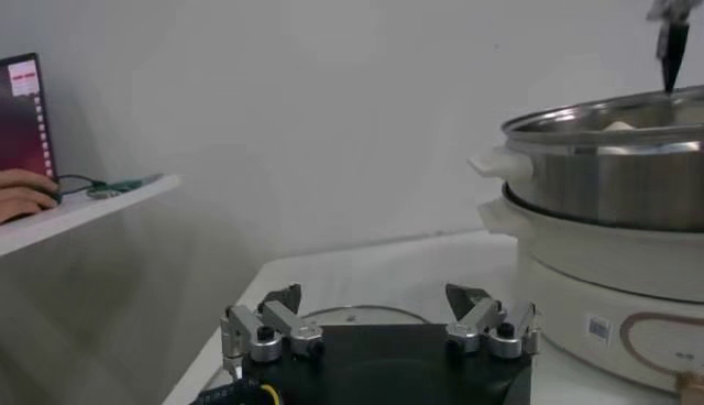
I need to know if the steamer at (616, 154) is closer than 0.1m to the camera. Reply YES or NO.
NO
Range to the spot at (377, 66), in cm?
64.2
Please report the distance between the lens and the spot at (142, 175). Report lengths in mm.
745
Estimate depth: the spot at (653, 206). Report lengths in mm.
251
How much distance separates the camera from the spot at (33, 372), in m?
0.915
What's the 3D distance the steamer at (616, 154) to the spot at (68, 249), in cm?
101.0
